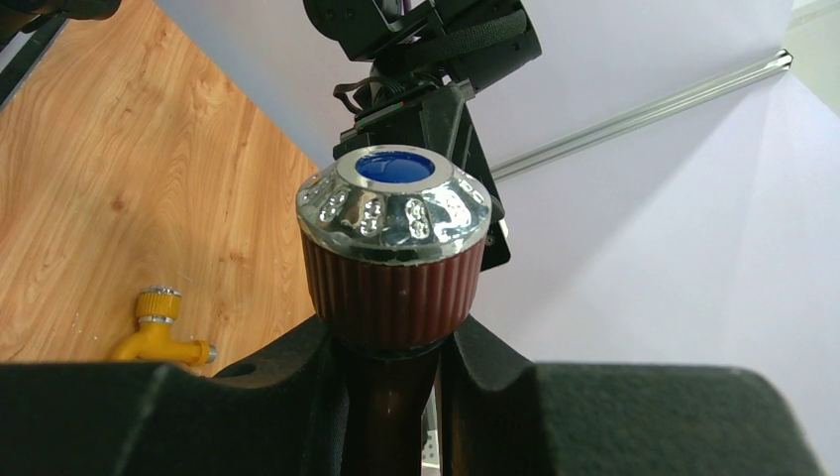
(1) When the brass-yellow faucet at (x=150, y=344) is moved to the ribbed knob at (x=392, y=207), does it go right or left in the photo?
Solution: Right
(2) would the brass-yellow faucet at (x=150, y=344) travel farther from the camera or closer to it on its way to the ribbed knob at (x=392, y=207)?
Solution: Closer
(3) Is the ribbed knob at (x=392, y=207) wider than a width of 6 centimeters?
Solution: Nope
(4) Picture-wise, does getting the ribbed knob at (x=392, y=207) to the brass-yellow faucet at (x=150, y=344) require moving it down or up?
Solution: Down
